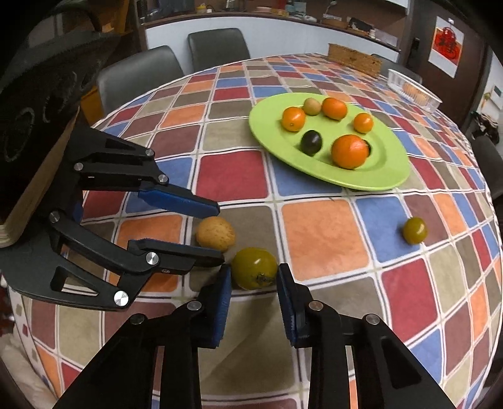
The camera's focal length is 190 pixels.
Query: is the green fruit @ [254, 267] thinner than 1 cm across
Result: No.
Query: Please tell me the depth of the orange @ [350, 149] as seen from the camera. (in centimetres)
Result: About 16.5 cm.
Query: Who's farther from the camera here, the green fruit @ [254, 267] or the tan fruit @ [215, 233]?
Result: The tan fruit.
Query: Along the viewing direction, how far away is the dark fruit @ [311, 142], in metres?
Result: About 0.184 m.
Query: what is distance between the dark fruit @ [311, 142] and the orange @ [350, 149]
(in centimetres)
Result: About 4.1 cm.
